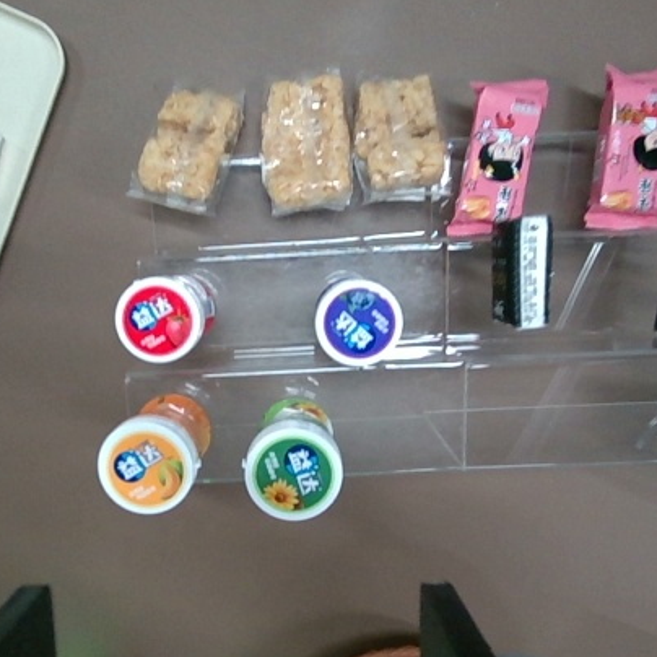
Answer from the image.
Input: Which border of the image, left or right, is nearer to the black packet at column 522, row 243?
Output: Right
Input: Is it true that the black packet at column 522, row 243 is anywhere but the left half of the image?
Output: Yes
